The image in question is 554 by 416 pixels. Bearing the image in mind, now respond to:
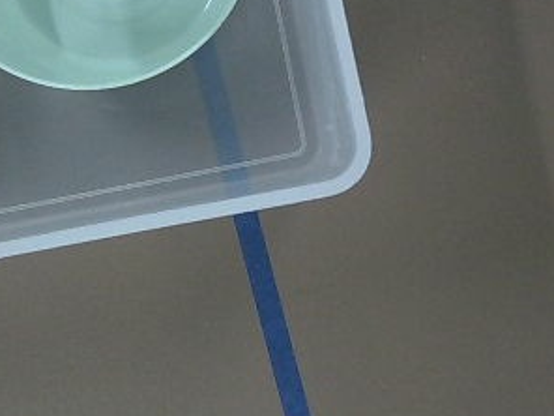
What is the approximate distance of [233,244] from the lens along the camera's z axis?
351 millimetres

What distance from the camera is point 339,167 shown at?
0.860ft

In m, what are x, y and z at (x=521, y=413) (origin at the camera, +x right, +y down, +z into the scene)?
(0.098, 0.082, 0.351)

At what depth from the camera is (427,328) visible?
350mm

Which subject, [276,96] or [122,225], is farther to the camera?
[276,96]

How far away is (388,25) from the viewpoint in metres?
0.347

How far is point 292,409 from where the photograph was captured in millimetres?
352

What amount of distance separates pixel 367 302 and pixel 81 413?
0.122 m

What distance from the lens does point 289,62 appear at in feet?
1.141

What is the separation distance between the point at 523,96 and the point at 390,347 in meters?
0.114

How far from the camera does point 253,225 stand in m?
0.351

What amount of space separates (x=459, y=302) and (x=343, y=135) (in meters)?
0.111

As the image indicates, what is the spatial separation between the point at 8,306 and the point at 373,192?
0.499 ft

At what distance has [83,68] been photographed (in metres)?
0.340

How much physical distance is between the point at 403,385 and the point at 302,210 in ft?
0.265

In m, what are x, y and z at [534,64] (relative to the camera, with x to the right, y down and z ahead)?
(0.104, -0.058, 0.347)

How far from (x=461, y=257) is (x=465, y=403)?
5.9cm

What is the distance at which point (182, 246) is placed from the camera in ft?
1.150

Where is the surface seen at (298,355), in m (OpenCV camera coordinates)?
(0.009, 0.059, 0.351)

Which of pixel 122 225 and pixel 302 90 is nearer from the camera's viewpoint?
pixel 122 225

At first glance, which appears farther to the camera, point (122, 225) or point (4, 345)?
point (4, 345)
